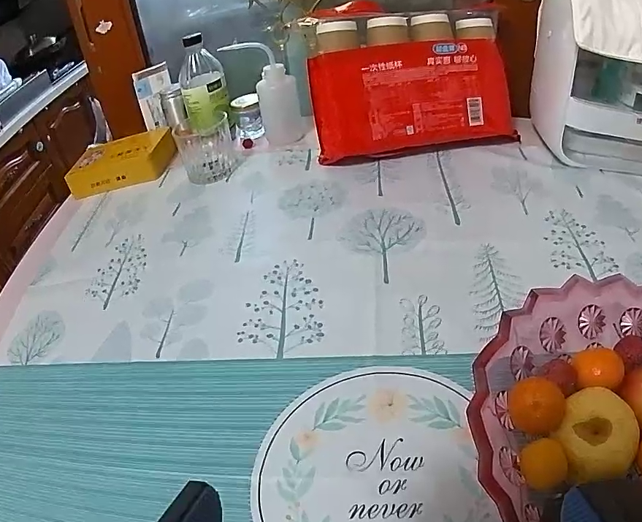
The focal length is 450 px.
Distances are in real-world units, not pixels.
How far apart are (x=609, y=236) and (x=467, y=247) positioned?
18.7 centimetres

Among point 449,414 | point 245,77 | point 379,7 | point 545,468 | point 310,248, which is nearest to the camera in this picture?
point 545,468

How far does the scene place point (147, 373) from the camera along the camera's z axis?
1.325ft

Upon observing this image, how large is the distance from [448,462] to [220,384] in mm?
207

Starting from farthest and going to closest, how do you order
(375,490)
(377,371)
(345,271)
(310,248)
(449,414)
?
1. (310,248)
2. (345,271)
3. (377,371)
4. (449,414)
5. (375,490)

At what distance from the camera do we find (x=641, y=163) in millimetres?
548

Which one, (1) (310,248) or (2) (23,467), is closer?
(2) (23,467)

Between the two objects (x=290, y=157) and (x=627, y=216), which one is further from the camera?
(x=290, y=157)

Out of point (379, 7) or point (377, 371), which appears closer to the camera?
point (377, 371)

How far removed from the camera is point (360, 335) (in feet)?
1.314

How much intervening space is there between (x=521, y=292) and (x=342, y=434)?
0.745ft

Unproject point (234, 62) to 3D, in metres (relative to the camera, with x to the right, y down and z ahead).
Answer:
(-0.145, -0.325, 0.672)

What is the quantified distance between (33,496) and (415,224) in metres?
0.498

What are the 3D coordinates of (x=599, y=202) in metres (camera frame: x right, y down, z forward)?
(0.360, -0.097, 0.514)

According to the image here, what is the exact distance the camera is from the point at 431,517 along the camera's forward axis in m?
0.270

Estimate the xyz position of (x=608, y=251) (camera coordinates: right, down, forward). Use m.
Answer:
(0.325, -0.027, 0.444)

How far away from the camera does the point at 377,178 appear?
1.935 feet

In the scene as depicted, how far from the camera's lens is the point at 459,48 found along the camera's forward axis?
558mm

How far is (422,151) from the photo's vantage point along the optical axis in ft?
2.081

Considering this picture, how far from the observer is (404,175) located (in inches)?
23.17

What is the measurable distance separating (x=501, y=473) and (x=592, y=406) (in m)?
0.085

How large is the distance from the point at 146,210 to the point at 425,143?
40.4 centimetres

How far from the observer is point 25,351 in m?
0.462
